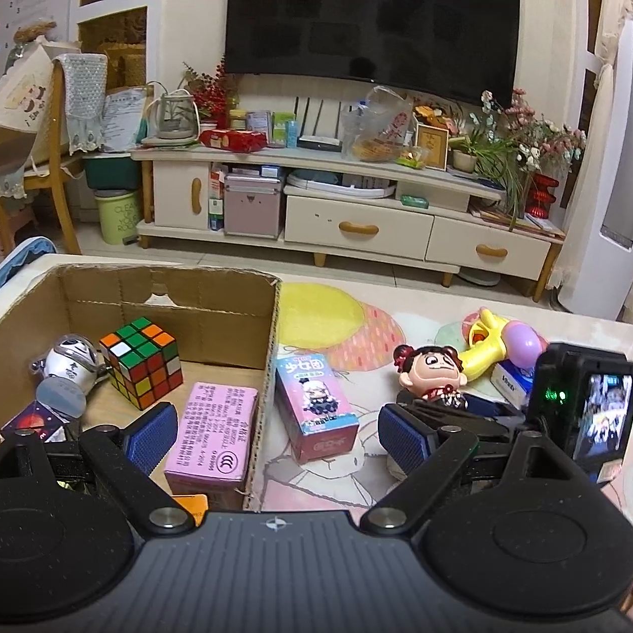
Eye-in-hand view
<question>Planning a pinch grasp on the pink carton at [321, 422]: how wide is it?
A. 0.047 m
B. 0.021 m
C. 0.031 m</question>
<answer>A.</answer>
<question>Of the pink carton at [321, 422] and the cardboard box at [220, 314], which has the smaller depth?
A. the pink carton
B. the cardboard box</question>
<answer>A.</answer>
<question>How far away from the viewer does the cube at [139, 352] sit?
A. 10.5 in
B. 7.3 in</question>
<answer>A.</answer>
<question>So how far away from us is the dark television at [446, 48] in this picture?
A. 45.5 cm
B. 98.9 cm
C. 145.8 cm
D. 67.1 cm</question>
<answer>B.</answer>
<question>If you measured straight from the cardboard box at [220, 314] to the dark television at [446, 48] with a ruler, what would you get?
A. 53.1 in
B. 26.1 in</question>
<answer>A.</answer>
